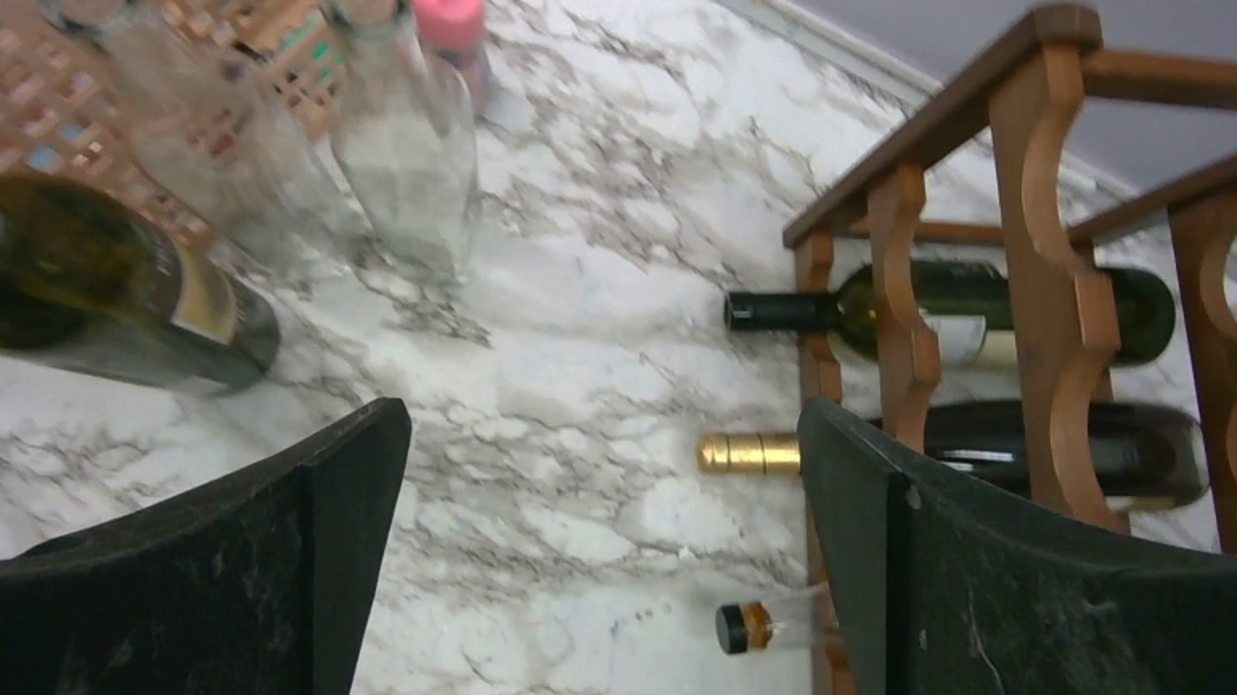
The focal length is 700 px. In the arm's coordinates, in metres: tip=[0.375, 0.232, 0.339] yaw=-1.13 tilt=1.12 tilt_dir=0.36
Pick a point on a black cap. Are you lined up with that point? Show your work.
Black cap: pixel (731, 629)
Going straight down, the gripper lands at: (544, 471)
Error right in the image ≈ 0.107 m
Error up in the image ≈ -0.092 m
Image right, in the arm's axes = (cos(yaw), sin(yaw)) = (cos(-1.13), sin(-1.13)) = (0.427, -0.904)
Image up, in the arm's axes = (-sin(yaw), cos(yaw)) = (0.904, 0.427)
Move = error right * image right + error up * image up = 0.107 * (0.427, -0.904) + (-0.092) * (0.904, 0.427) = (-0.037, -0.136) m
Target = tip + move = (0.375, 0.232) + (-0.037, -0.136) = (0.338, 0.096) m
Length of the move = sqrt((-0.037)^2 + (-0.136)^2) = 0.141 m
Lined up (within 0.02 m)? 0.141 >= 0.02, so no
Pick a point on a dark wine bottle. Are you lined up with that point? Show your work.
Dark wine bottle: pixel (98, 289)
Going straight down, the gripper lands at: (544, 471)
Error right in the image ≈ -0.178 m
Error up in the image ≈ 0.059 m
Image right, in the arm's axes = (cos(yaw), sin(yaw)) = (cos(-1.13), sin(-1.13)) = (0.427, -0.904)
Image up, in the arm's axes = (-sin(yaw), cos(yaw)) = (0.904, 0.427)
Move = error right * image right + error up * image up = -0.178 * (0.427, -0.904) + 0.059 * (0.904, 0.427) = (-0.023, 0.186) m
Target = tip + move = (0.375, 0.232) + (-0.023, 0.186) = (0.352, 0.418) m
Length of the move = sqrt((-0.023)^2 + 0.186^2) = 0.187 m
Lined up (within 0.02 m)? 0.187 >= 0.02, so no
